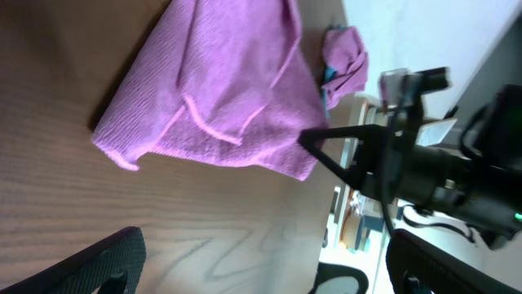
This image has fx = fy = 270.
The fingertips would draw even with the purple cloth @ column 214, row 105 after a forward move of 16.5 cm.
Laterally, the purple cloth @ column 214, row 105 lies away from the gripper tips by 4.4 cm left.
